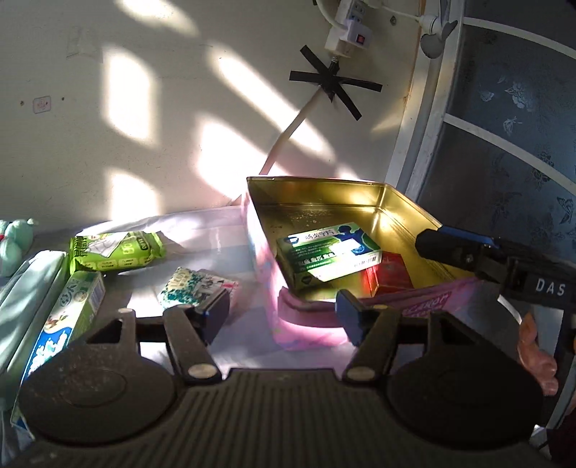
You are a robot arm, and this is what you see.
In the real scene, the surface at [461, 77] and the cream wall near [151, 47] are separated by 659 millimetres, point to point.
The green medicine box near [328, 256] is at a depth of 324 millimetres.
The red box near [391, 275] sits 332 millimetres from the camera.
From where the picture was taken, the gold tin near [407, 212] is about 475 millimetres away.
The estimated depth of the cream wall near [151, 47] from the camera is 280 millimetres.
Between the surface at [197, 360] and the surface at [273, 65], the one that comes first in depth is the surface at [197, 360].
